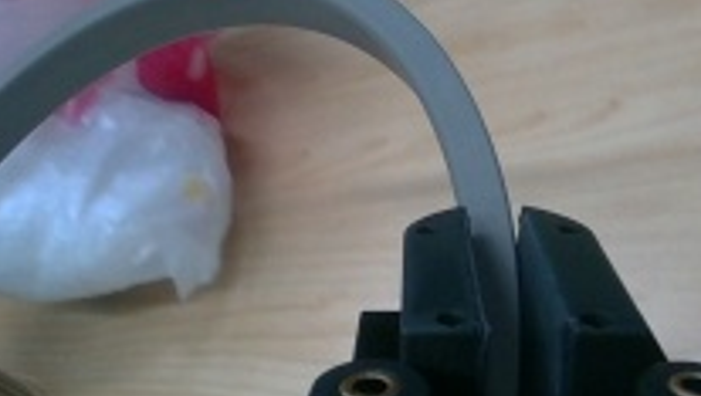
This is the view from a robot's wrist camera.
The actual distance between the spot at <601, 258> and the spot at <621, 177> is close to 8 inches.
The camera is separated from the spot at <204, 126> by 15 inches.
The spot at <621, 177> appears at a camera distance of 11 inches.
